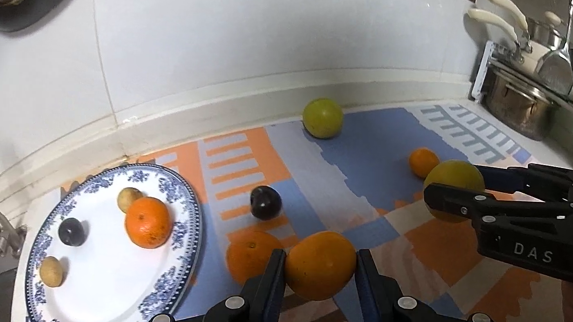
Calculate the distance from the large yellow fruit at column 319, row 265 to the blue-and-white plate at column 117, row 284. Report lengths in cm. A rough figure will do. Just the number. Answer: 17
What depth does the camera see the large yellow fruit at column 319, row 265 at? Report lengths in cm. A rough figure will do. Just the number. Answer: 10
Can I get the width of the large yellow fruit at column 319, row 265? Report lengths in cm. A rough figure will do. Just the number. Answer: 3
